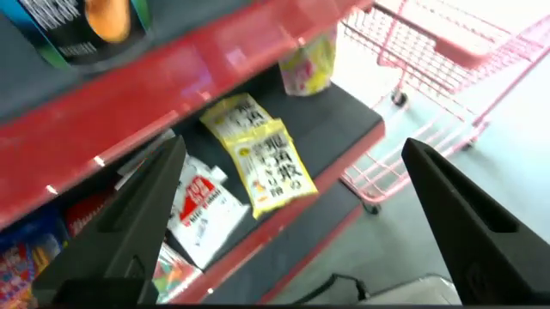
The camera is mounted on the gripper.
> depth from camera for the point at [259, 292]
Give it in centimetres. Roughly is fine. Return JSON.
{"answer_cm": 84}
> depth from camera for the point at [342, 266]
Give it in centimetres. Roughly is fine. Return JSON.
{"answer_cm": 96}
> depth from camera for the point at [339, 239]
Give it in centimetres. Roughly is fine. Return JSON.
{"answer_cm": 101}
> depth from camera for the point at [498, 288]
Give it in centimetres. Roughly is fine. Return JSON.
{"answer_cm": 7}
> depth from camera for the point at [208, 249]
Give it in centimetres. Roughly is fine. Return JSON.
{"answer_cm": 50}
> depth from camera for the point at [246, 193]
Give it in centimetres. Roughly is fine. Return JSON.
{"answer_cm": 56}
